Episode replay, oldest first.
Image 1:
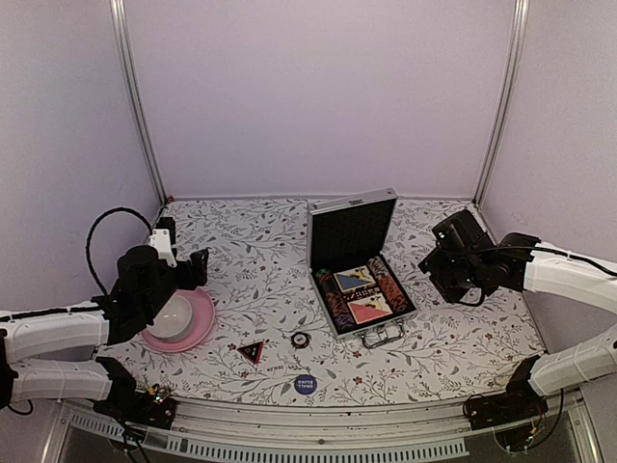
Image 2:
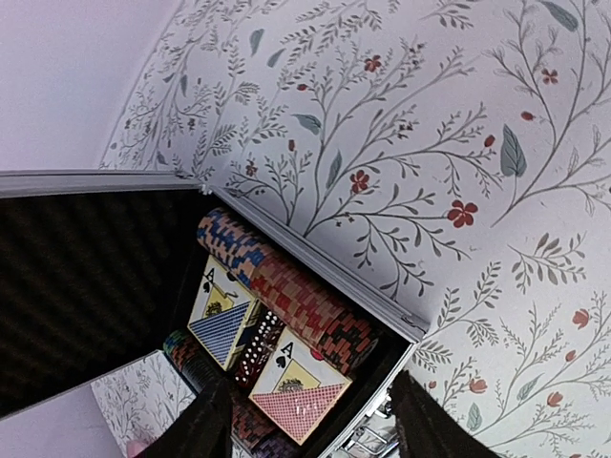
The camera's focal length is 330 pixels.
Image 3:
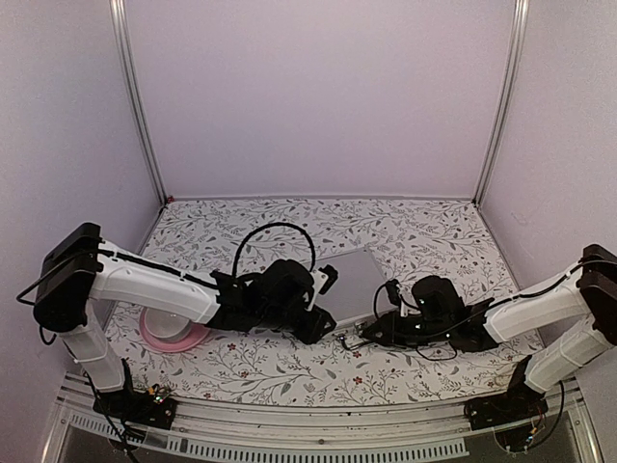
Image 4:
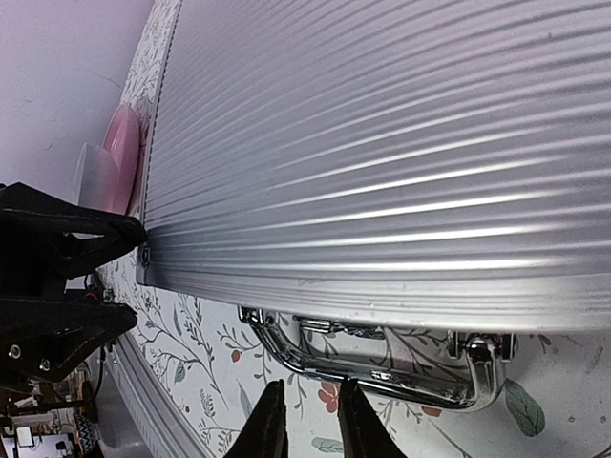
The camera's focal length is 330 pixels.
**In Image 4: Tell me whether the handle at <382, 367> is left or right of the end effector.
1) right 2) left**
1) right

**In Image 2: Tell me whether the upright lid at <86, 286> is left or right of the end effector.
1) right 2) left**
2) left

